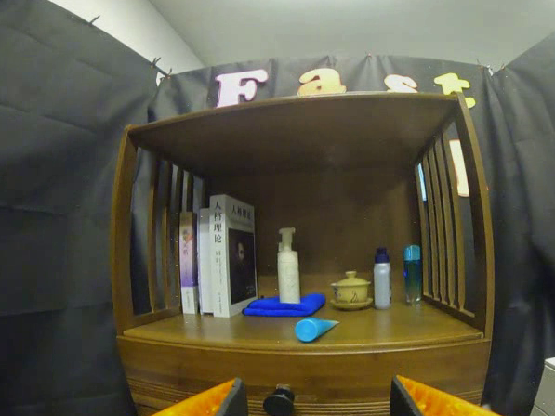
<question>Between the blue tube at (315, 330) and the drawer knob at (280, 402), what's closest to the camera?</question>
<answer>Should be the drawer knob.</answer>
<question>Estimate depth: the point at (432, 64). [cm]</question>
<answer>Roughly 130.3 cm from the viewpoint.</answer>
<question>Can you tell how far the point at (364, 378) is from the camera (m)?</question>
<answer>Maybe 0.297 m.</answer>
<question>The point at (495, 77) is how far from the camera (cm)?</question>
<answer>Around 111.2 cm.</answer>
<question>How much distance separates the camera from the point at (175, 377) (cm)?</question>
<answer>Looks like 35.2 cm.</answer>
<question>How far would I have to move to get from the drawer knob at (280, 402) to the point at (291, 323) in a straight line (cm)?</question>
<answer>Somewhere around 18.8 cm.</answer>
